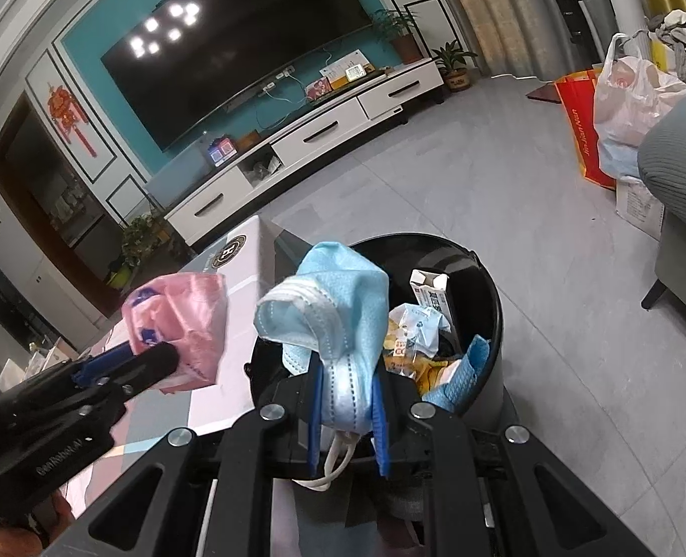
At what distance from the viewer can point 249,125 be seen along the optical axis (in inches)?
72.38

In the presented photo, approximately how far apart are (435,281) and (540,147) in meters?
1.108

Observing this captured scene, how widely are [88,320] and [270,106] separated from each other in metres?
2.676

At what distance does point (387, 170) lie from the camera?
4.703 feet

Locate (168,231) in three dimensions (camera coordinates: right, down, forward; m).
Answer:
(-1.222, -0.324, 1.906)

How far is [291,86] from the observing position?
5.736ft

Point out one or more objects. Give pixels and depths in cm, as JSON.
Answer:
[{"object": "small white carton", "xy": [429, 290], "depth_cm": 29.8}, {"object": "light blue face mask", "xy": [329, 310], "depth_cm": 10.3}, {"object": "blue cloth", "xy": [464, 370], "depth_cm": 19.8}]

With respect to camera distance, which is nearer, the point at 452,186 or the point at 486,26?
the point at 452,186

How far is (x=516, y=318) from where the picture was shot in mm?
608

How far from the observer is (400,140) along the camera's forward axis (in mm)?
1624

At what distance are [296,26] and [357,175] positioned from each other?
1.162 meters

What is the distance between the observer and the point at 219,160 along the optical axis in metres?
1.723

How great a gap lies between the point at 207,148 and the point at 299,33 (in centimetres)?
97.4

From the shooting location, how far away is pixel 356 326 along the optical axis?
0.108 metres

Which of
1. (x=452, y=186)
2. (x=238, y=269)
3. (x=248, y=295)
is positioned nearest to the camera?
(x=248, y=295)

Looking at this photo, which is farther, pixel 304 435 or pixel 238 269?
pixel 238 269

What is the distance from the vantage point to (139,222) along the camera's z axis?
5.960 feet

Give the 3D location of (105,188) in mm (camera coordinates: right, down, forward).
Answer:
(-1813, -678, 1758)
